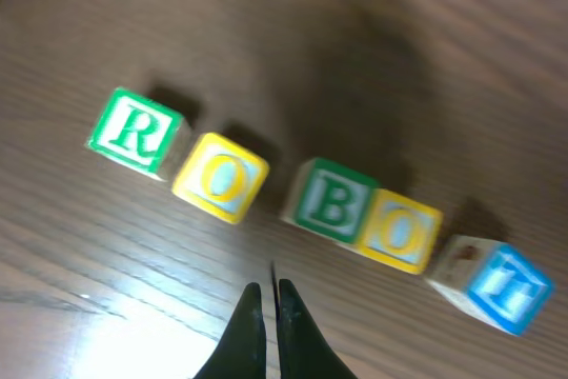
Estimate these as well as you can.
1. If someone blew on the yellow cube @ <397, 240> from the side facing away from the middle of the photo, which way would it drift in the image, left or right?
left
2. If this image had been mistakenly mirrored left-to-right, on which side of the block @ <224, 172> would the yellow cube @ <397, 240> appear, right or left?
left
